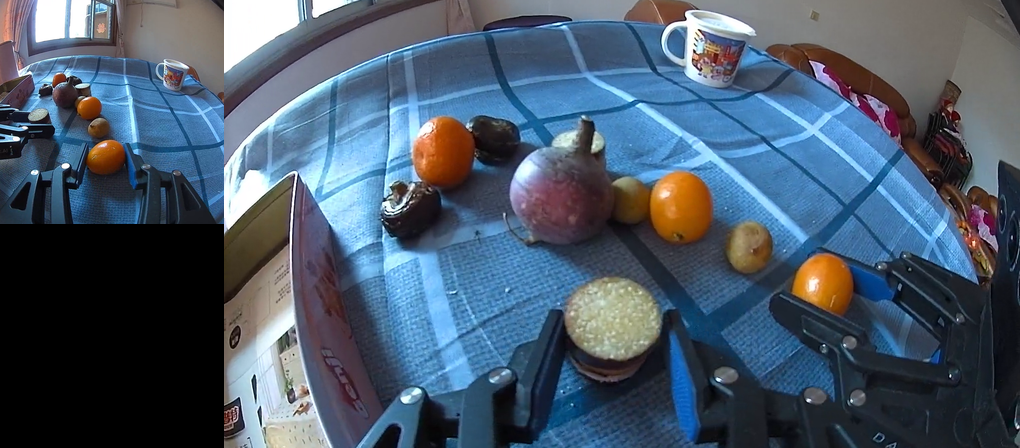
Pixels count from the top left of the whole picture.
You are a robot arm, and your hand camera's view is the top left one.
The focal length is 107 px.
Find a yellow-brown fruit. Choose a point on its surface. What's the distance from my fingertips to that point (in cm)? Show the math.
Where the fingertips would meet: at (105, 147), depth ~ 12.9 cm
Yellow-brown fruit: at (98, 128), depth ~ 13.4 cm
Forward = object depth - fingertip depth = 13.4 - 12.9 = 0.5 cm
Right of the fingertips ~ -0.9 cm
Down from the fingertips ~ -2.4 cm
Distance = sqrt(forward**2 + right**2 + down**2) = sqrt(0.5**2 + (-0.9)**2 + (-2.4)**2) = 2.6 cm
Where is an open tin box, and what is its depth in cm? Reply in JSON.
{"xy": [15, 90], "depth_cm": 18.1}
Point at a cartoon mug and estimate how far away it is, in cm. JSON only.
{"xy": [174, 75], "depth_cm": 27.3}
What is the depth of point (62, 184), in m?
0.056
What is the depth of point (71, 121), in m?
0.169
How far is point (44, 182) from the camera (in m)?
0.060
